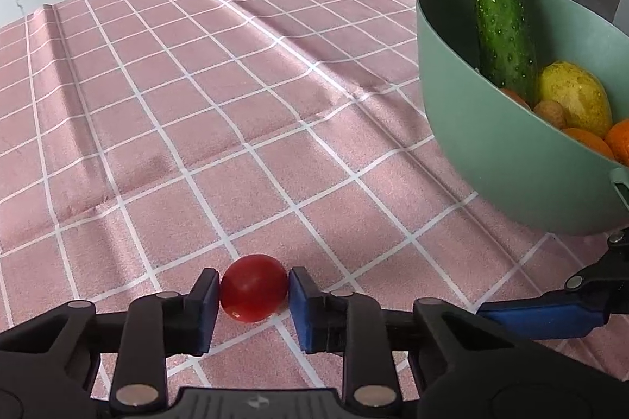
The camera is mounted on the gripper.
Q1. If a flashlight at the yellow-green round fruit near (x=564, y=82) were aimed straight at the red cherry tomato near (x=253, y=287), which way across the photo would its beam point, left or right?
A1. left

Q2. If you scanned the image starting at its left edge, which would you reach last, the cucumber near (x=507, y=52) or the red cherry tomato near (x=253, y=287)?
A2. the cucumber

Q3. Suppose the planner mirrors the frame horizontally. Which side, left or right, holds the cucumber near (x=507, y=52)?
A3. left

